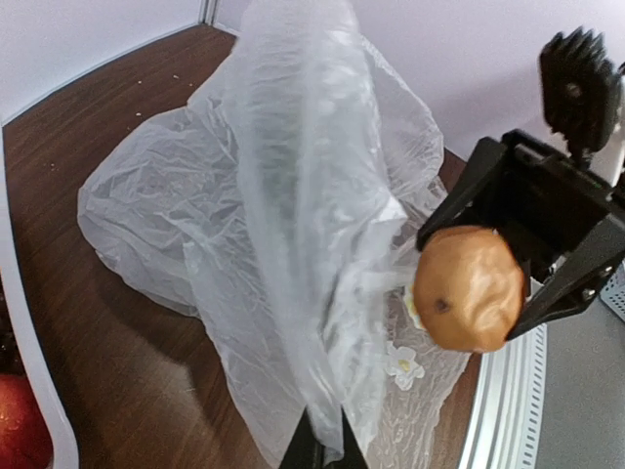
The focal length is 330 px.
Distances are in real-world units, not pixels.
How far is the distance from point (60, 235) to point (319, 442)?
12.84 inches

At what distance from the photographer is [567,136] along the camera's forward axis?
0.117 m

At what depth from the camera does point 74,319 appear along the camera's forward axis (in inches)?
8.96

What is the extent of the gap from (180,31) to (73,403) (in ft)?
2.158

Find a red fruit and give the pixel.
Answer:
[21,420]

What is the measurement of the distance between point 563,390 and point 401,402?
29.6 cm

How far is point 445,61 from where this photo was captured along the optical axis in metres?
0.512

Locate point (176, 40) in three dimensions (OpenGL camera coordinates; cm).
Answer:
(-27.8, 39.1, -50.8)

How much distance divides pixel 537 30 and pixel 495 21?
77 mm

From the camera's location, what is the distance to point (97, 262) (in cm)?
26.1

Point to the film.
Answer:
[294,244]

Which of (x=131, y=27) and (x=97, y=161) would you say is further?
(x=131, y=27)

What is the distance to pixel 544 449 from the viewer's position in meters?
0.300

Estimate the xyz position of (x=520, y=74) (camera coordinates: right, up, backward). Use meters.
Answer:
(0.360, 0.307, -0.466)

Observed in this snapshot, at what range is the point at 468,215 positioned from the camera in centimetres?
18.7

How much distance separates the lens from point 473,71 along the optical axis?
1.652 ft

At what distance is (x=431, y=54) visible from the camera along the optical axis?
20.28 inches

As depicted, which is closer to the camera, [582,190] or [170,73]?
[582,190]

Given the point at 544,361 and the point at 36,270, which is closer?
the point at 36,270
